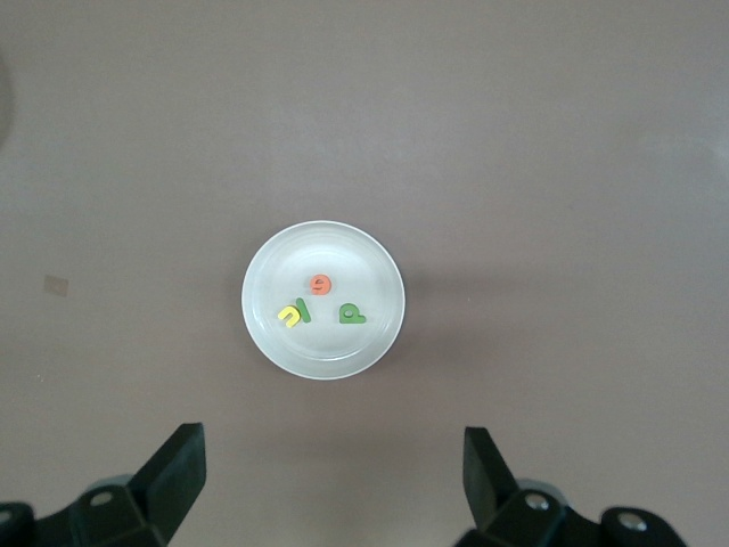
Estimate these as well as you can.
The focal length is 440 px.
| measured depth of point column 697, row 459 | 59.2 cm |
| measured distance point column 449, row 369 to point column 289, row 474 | 26.0 cm |
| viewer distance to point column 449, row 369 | 57.5 cm |
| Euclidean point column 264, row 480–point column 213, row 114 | 48.1 cm |
